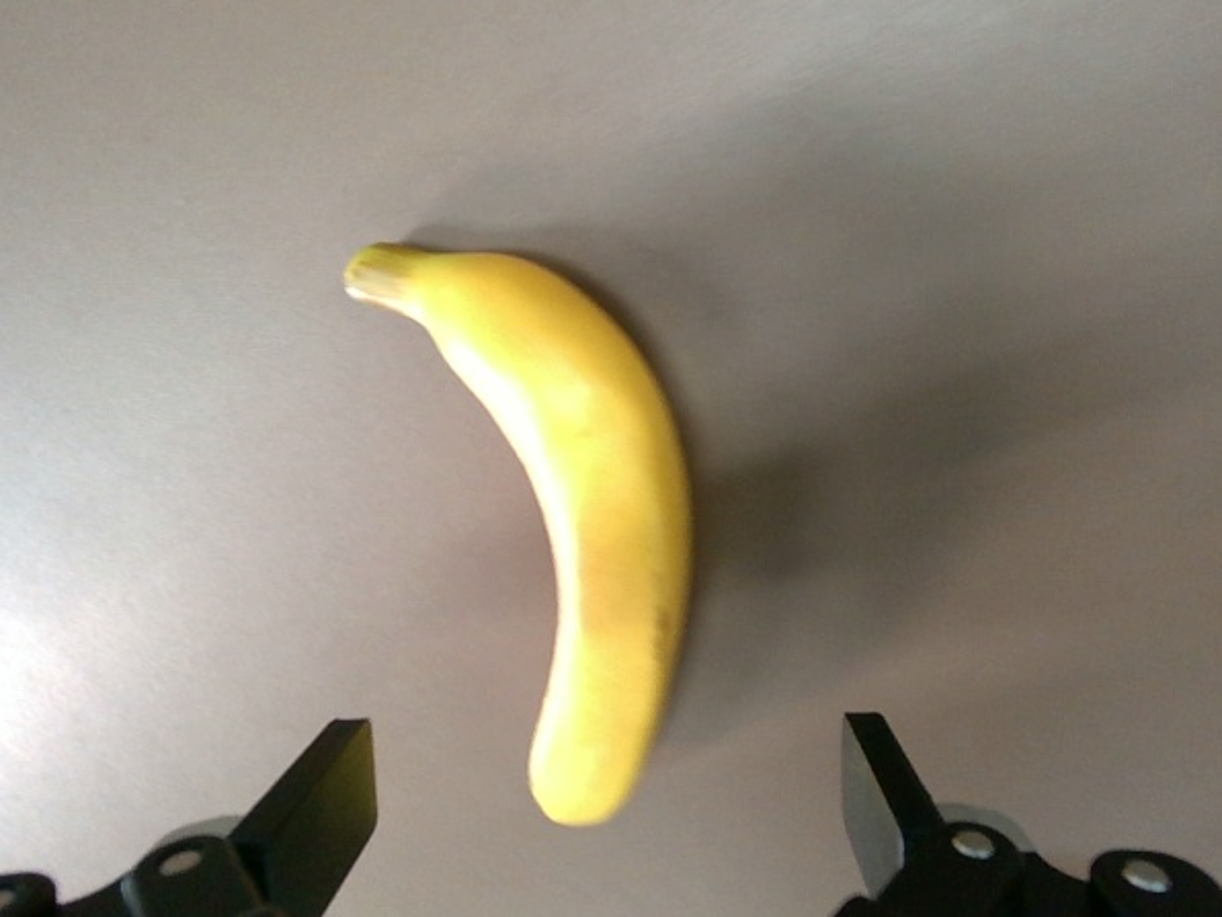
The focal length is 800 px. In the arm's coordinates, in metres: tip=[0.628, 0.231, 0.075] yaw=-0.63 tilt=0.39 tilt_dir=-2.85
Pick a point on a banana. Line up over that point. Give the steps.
Banana: pixel (558, 374)
Spot straight below the gripper: (674, 585)
Error right in the image ≈ -0.029 m
Error up in the image ≈ 0.058 m
Image right, in the arm's axes = (cos(yaw), sin(yaw)) = (cos(-0.63), sin(-0.63)) = (0.808, -0.589)
Image up, in the arm's axes = (-sin(yaw), cos(yaw)) = (0.589, 0.808)
Move = error right × image right + error up × image up = -0.029 × (0.808, -0.589) + 0.058 × (0.589, 0.808) = (0.011, 0.064) m
Goal = tip + move = (0.628, 0.231) + (0.011, 0.064) = (0.639, 0.295) m
Length of the move = √(0.011² + 0.064²) = 0.065 m
Lined up to begin with (within 0.02 m)? 0.065 ≥ 0.02, so no
